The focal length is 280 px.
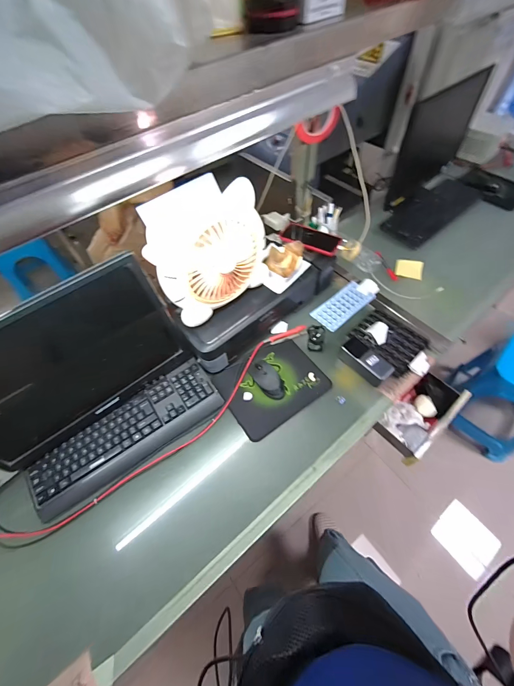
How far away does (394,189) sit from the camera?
0.997 metres

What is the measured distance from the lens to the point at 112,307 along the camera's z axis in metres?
0.862

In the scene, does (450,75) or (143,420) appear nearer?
(143,420)

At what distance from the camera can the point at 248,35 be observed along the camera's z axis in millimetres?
319

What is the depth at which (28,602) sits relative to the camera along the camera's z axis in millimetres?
537

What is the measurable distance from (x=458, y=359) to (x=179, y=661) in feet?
5.425

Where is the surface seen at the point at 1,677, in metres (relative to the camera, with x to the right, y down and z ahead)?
(-0.429, 0.563, 0.478)

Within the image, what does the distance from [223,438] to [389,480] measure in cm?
93.3

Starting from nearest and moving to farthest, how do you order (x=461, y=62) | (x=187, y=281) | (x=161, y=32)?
(x=161, y=32) → (x=187, y=281) → (x=461, y=62)

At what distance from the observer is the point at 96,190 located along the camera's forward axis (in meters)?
0.292

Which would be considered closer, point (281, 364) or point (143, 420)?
point (143, 420)

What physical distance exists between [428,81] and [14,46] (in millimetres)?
1693

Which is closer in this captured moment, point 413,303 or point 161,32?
point 161,32

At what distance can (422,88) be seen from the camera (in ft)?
4.163

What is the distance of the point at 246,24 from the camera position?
1.019 ft

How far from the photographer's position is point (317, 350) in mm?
783

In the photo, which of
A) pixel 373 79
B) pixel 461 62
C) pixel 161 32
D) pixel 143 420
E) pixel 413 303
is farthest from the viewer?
pixel 373 79

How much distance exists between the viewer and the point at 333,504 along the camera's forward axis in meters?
1.167

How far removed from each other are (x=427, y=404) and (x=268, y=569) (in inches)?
33.97

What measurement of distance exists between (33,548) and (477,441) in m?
1.601

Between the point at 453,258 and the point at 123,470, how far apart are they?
4.565 feet

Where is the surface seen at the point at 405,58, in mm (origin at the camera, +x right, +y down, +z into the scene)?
(651, -1242, 1242)

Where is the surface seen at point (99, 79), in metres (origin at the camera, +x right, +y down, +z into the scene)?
(-0.111, -0.185, 0.199)
